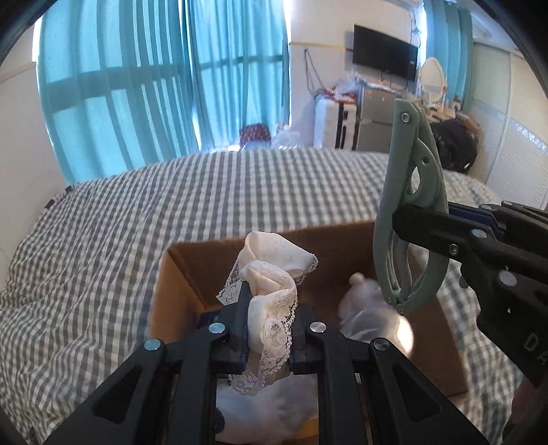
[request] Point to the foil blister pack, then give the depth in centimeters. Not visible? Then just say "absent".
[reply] absent
[request] Work out how far point (176, 118) is from the camera's viewpoint.
[reply] ~134 cm
[request] Is an open cardboard box visible? Answer yes or no.
[reply] yes
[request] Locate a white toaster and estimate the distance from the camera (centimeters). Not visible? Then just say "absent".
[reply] absent
